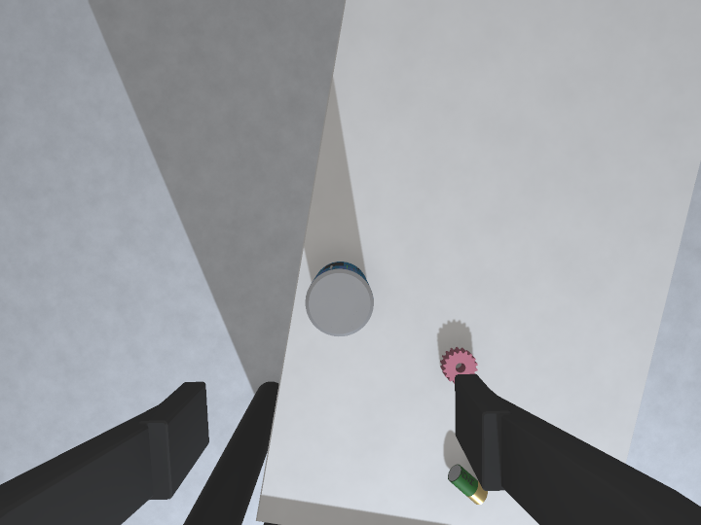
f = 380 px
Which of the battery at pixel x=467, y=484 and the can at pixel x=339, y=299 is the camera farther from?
The battery, it's more distant.

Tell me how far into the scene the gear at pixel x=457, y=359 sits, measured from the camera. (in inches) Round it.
20 inches.

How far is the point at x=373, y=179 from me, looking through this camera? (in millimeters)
Close to 506 millimeters.

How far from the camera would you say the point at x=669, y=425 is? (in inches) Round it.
Around 46 inches.

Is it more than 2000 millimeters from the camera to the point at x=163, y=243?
No.

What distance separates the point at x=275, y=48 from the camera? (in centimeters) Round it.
The point at x=275, y=48 sits about 107 centimeters away.

